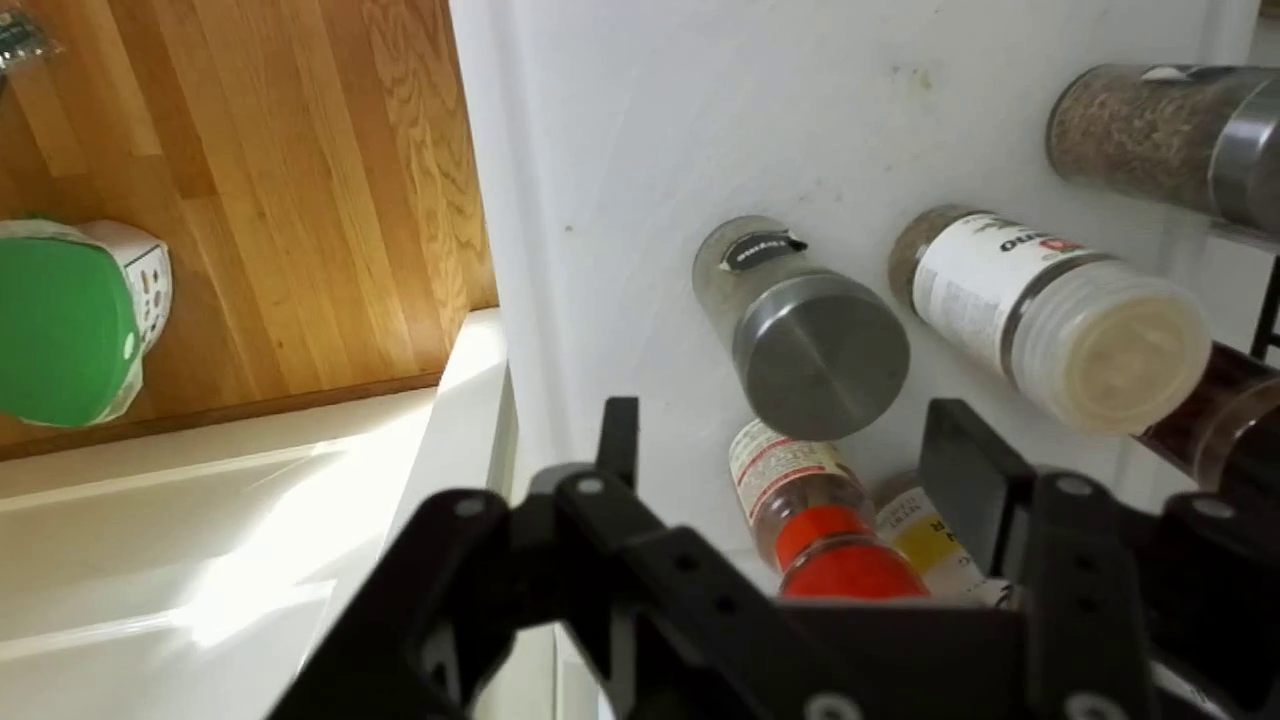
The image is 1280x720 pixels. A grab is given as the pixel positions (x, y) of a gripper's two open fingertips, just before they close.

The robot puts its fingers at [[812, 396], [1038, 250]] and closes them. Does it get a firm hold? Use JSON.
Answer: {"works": false, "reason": "finger_hits_object"}

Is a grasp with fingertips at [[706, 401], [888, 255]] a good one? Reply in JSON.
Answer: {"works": true}

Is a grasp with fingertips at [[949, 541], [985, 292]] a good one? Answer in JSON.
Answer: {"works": false, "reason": "slips"}

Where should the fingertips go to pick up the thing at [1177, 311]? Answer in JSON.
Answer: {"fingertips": [[990, 416], [1132, 221]]}

